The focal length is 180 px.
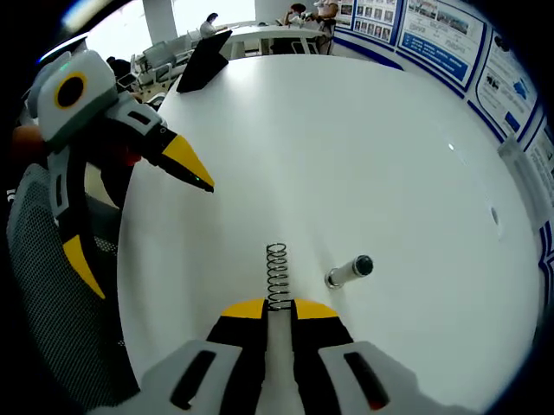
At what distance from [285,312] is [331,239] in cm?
7.2

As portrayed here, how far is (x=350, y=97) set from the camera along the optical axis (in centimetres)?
27.7

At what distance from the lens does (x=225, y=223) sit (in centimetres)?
16.1

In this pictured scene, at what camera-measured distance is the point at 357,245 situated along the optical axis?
0.151 m

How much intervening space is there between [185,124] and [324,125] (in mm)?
212

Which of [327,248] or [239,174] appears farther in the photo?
[239,174]

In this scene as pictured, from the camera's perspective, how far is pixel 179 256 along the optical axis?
0.479 ft

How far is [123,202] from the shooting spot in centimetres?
17.5

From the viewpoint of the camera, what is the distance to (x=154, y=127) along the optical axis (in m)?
0.102

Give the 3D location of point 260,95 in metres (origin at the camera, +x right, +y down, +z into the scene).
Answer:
(-0.036, -0.207, 0.271)

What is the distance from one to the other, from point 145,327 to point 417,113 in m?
0.576

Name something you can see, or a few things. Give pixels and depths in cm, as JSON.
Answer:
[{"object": "spring", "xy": [278, 275], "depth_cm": 14.0}]

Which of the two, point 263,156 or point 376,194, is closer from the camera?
point 376,194

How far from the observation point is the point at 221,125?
230 mm

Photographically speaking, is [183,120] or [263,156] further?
[183,120]

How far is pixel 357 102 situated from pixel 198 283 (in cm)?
36.2

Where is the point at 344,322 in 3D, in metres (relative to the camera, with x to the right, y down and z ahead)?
(0.052, 0.088, 0.121)

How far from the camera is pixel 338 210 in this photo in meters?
0.167
